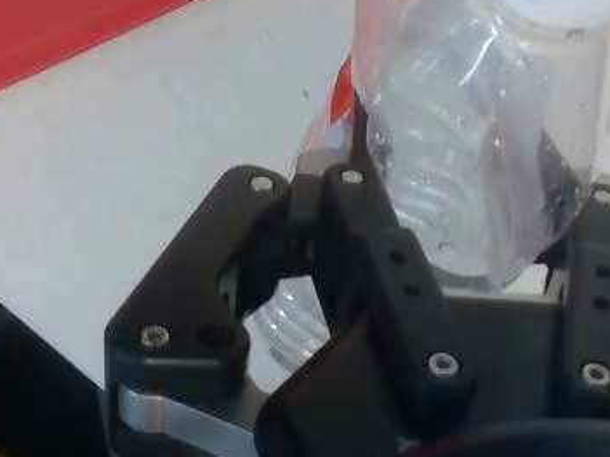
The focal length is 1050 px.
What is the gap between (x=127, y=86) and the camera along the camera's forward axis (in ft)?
1.936

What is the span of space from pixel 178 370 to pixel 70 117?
482 mm

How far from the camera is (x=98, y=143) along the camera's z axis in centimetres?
62.3

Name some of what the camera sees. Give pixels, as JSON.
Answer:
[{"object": "bottle", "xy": [492, 145]}]

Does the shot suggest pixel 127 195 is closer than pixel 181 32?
No

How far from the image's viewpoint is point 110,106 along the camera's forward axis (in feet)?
1.973

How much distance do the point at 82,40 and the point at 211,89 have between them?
0.240 ft

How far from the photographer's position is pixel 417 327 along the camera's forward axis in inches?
5.63

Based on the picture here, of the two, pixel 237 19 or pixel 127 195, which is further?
pixel 127 195

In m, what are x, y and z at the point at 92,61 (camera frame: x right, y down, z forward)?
(-0.115, -0.090, 0.581)

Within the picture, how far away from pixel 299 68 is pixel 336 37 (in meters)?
0.029

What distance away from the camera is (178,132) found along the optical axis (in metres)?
0.610

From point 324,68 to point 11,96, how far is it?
179 millimetres

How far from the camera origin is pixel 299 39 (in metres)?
0.556

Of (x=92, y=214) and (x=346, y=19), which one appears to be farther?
(x=92, y=214)

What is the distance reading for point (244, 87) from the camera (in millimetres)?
582

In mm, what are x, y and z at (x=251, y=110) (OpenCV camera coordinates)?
(-30, -66, 593)

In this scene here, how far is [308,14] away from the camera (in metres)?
0.545
